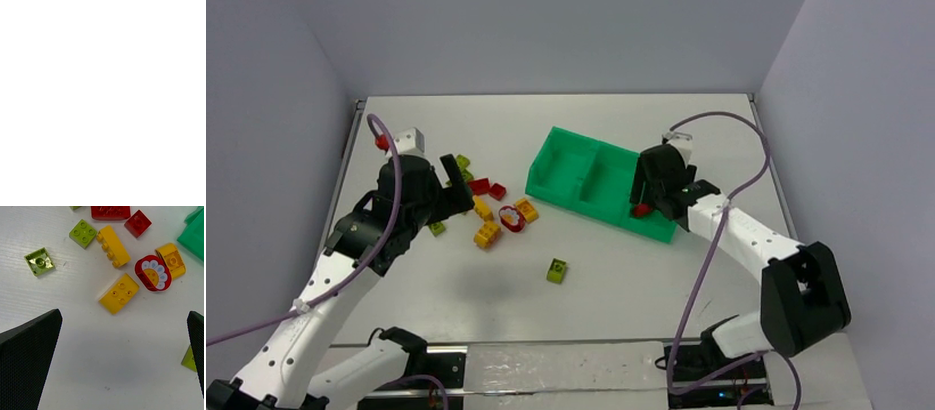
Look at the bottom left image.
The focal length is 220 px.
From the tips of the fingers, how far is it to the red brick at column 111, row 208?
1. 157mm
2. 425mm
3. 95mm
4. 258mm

4. 258mm

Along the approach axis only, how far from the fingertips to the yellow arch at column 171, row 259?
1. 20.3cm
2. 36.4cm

1. 20.3cm

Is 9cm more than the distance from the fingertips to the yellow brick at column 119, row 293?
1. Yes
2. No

2. No

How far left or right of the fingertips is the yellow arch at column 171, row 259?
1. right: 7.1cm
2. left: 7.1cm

1. right: 7.1cm

